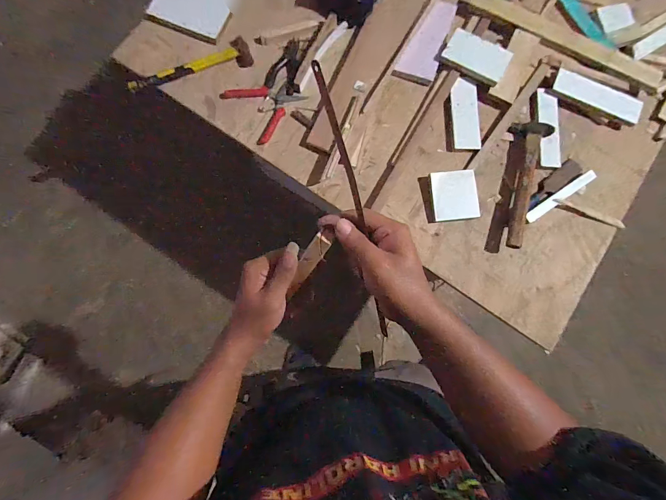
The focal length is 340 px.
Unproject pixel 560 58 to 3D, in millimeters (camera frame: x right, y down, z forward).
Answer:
(542, -458, 818)

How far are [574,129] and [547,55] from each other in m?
0.191

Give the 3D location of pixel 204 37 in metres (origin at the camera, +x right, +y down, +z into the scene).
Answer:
(-0.302, -0.498, 0.804)

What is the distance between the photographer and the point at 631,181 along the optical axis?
0.802 metres

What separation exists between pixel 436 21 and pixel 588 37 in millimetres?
385

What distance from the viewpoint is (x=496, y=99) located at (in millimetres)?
808

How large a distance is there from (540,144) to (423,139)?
0.870 feet

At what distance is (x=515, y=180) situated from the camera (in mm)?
773

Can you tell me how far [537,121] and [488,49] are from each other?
7.95 inches

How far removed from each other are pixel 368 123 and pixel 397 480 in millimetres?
704

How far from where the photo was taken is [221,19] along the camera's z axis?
2.661 ft

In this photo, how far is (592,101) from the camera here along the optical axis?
827 millimetres

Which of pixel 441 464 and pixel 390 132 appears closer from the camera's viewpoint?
pixel 441 464

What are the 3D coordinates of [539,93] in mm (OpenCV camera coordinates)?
(487, -368, 808)

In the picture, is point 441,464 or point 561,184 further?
point 561,184

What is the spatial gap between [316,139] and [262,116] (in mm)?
143

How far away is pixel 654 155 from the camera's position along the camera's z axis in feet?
2.627

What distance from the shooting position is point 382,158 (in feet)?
2.589

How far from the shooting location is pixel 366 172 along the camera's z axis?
0.783 metres

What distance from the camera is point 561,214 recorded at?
0.776 metres
